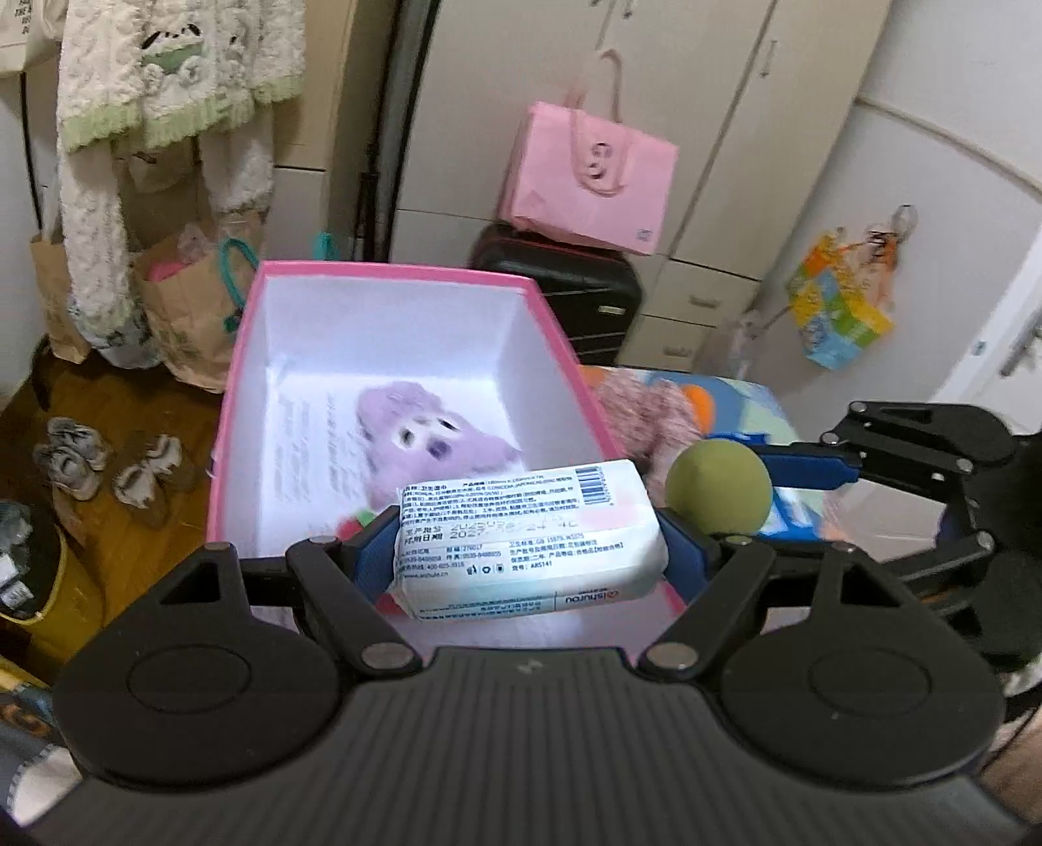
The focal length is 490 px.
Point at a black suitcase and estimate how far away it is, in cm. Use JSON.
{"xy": [591, 289], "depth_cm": 94.5}
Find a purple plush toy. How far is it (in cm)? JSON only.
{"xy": [417, 442], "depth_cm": 31.4}
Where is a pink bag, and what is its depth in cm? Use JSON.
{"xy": [587, 180], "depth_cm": 88.5}
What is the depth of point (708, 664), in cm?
5.6
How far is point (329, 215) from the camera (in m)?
1.075
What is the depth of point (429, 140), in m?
0.884
